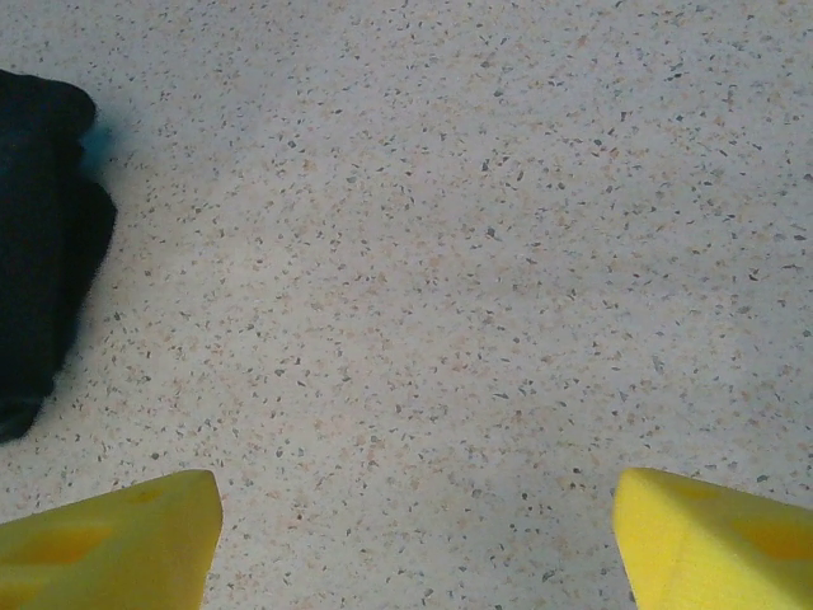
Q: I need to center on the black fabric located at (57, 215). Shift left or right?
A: Left, that's it.
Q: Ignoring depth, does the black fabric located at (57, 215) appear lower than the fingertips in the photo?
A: No.
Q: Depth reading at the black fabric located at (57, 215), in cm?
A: Maybe 24.5 cm.
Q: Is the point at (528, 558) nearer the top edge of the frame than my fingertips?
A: No.
